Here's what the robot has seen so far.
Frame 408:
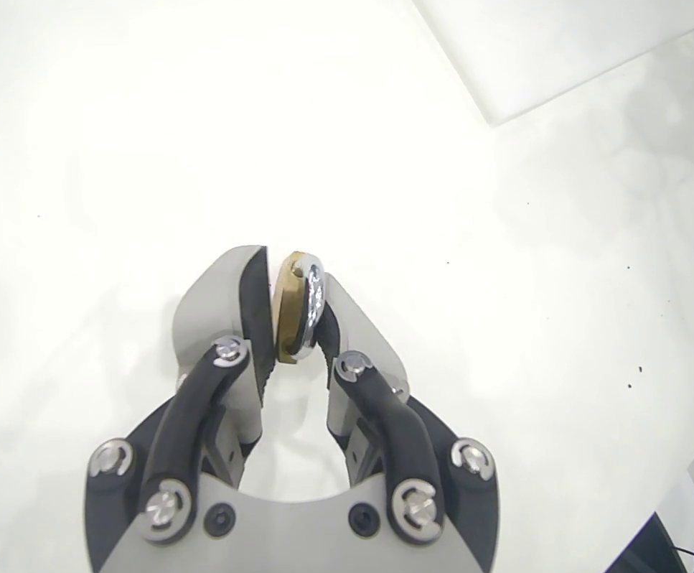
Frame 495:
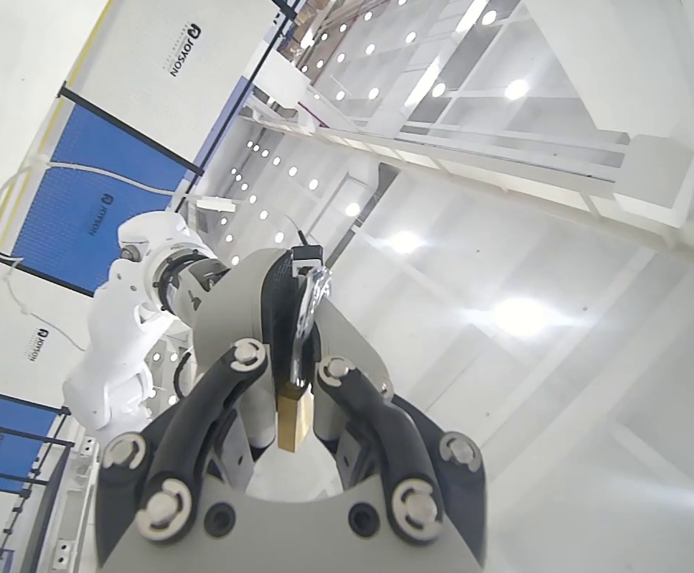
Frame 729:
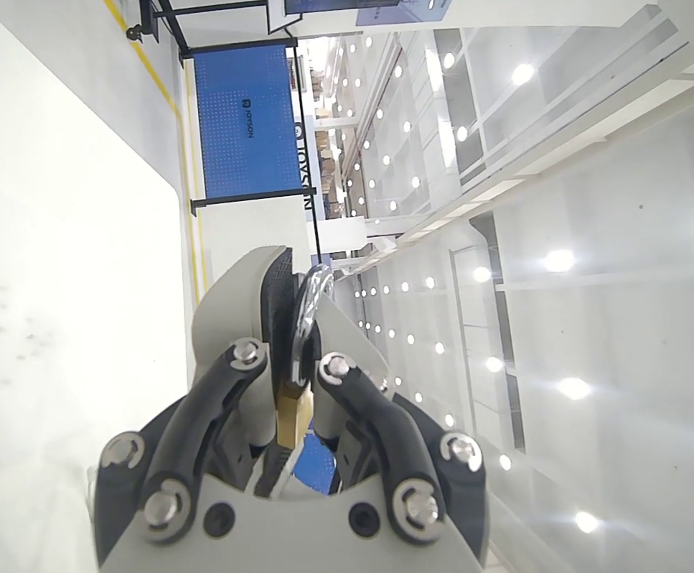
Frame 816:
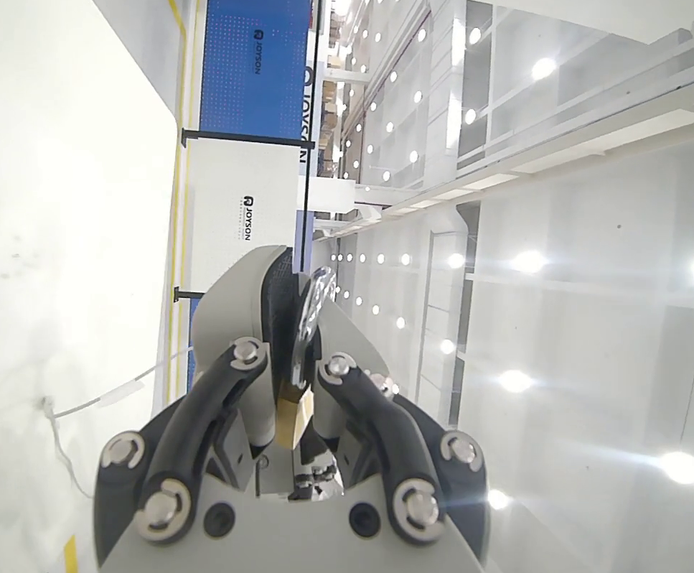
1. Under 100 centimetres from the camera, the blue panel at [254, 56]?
no
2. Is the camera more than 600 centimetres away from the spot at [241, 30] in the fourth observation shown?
no
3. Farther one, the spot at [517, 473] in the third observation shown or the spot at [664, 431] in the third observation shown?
the spot at [517, 473] in the third observation shown
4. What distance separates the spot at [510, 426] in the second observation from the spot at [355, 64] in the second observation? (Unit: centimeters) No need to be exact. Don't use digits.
eight hundred sixty-three centimetres
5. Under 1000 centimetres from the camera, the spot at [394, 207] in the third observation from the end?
yes
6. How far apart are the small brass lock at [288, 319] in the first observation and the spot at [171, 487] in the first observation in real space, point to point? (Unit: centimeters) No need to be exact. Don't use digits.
six centimetres
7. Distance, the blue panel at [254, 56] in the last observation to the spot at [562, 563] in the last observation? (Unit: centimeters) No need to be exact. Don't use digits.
eight hundred eighteen centimetres
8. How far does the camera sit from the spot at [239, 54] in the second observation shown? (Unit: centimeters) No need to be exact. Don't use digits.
two hundred forty centimetres
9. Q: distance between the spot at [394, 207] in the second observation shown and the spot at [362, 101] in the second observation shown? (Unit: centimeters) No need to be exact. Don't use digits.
two hundred seventy centimetres
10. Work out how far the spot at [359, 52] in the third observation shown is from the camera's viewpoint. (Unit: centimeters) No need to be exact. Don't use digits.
eight hundred thirteen centimetres
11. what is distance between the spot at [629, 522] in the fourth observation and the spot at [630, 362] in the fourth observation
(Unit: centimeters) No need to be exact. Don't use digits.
two hundred twenty-five centimetres
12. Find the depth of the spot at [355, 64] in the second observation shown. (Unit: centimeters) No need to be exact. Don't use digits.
eight hundred sixty-three centimetres
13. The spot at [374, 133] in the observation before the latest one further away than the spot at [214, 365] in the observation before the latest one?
yes
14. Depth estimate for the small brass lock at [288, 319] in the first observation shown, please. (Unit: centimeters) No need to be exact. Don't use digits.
eleven centimetres
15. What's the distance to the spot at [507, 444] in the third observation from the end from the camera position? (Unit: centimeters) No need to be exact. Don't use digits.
five hundred twenty-four centimetres
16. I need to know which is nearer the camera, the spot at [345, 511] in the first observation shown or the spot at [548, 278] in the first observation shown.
the spot at [345, 511] in the first observation shown
